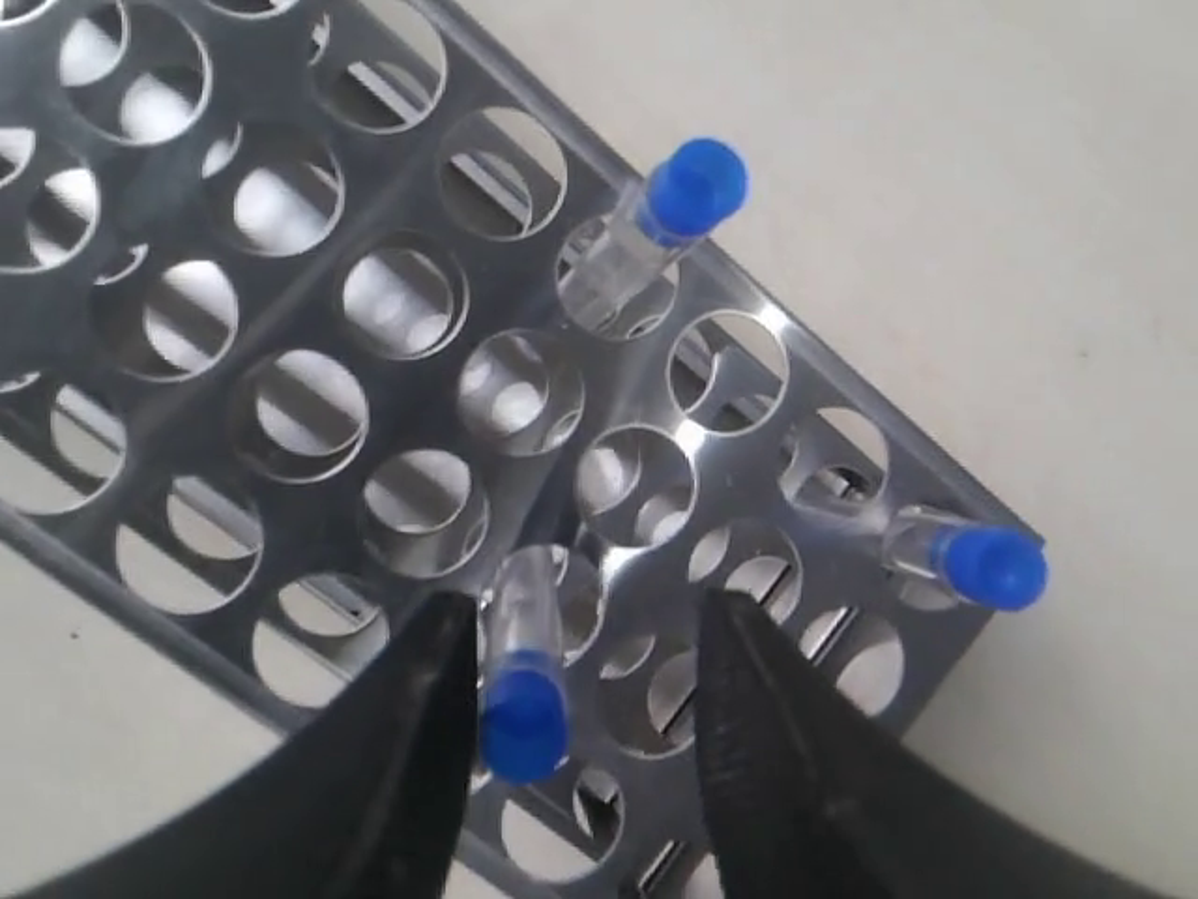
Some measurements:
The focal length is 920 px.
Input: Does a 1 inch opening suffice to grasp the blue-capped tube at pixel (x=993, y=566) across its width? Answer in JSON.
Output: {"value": true}
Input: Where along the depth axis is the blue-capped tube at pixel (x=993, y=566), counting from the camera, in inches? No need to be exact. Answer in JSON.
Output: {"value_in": 6}
